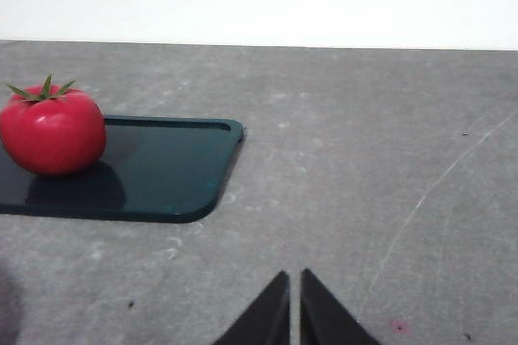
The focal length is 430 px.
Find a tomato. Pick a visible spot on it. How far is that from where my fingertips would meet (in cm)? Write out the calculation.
Where the fingertips would meet: pixel (295, 284), depth ≈ 12.3 cm
Tomato: pixel (51, 126), depth ≈ 33.4 cm
Ahead = object depth − fingertip depth = 33.4 − 12.3 = 21.1 cm
Right of the fingertips ≈ -18.6 cm
Down from the fingertips ≈ -7.1 cm
Distance = √(ahead² + right² + down²) = √(21.1² + (-18.6)² + (-7.1)²) = 29.0 cm
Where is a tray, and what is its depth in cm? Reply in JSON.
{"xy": [160, 172], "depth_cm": 37.7}
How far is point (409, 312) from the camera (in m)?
0.257
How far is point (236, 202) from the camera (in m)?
0.347
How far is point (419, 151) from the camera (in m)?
0.412
